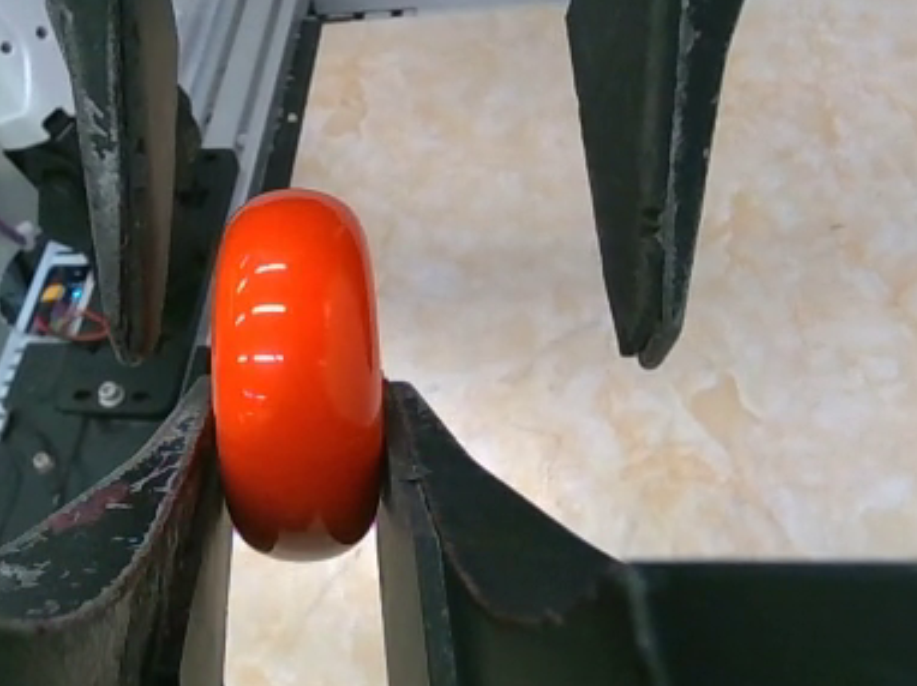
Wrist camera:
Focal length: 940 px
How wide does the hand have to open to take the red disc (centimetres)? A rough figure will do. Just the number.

2

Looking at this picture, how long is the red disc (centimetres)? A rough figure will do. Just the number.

5

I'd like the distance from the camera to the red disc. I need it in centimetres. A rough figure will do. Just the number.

11

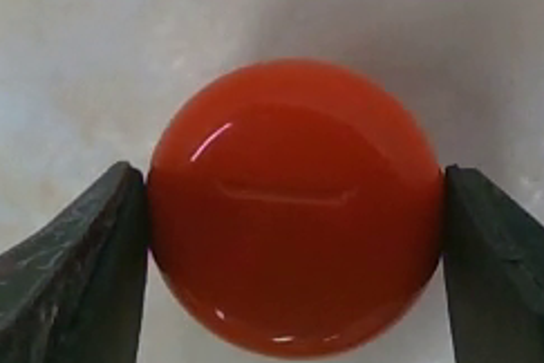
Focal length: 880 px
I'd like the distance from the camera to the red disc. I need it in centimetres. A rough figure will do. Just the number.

13

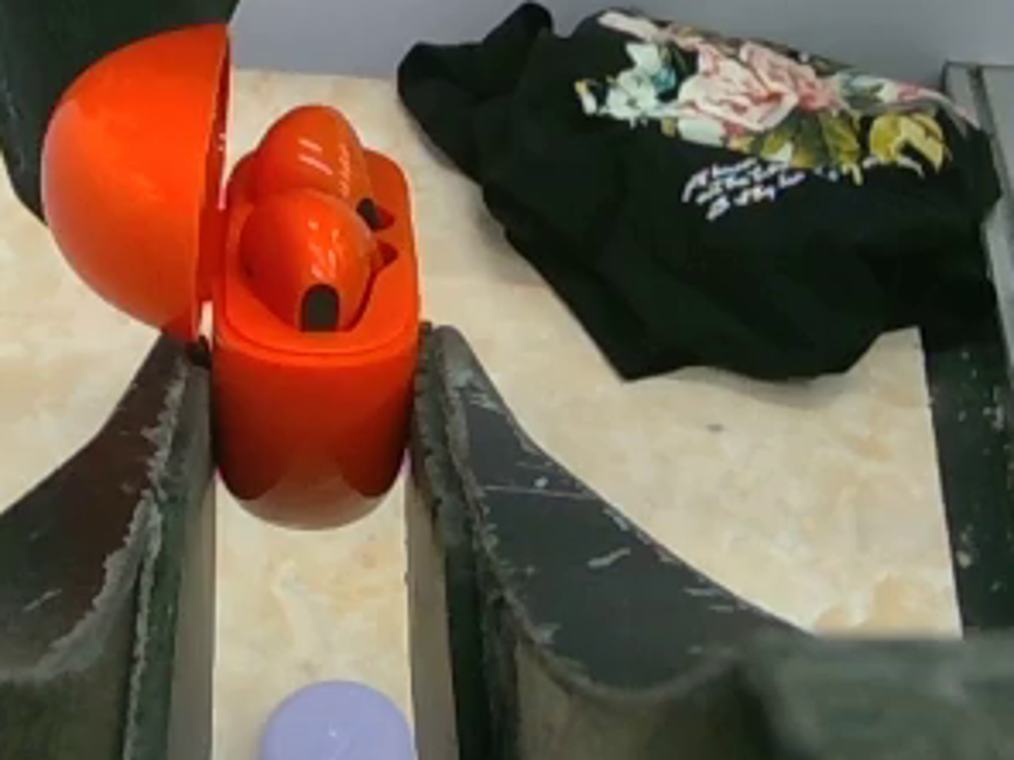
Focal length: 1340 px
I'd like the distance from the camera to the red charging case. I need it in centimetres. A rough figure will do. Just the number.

12

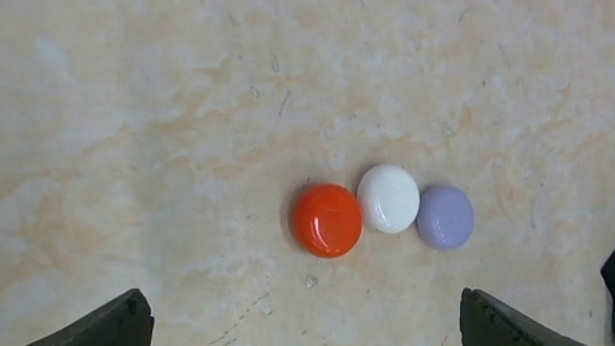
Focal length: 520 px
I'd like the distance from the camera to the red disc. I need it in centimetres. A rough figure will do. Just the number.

33

